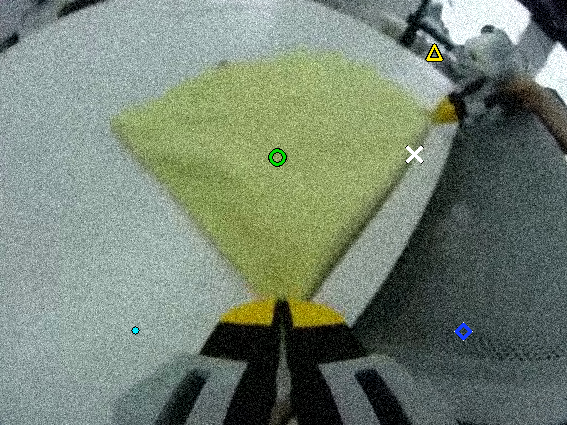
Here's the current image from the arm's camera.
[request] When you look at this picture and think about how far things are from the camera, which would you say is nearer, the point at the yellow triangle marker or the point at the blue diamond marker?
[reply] That would be the point at the blue diamond marker.
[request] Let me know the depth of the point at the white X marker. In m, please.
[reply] About 0.239 m.
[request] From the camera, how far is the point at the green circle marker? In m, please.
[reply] Close to 0.173 m.
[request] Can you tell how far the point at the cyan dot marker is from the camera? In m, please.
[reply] 0.099 m.
